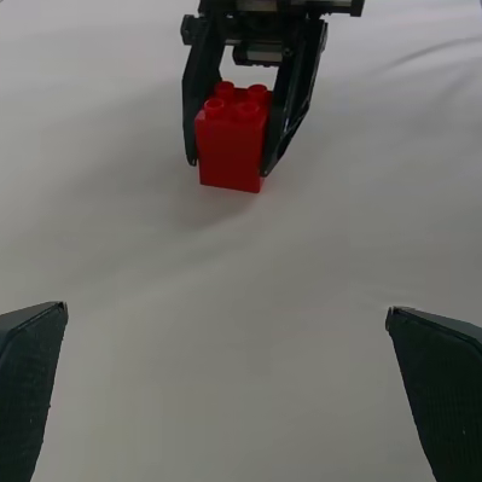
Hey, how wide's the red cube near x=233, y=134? approximately 3.4 cm
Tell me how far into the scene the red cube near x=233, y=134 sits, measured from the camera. approximately 22.1 cm
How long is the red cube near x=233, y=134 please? approximately 4.9 cm
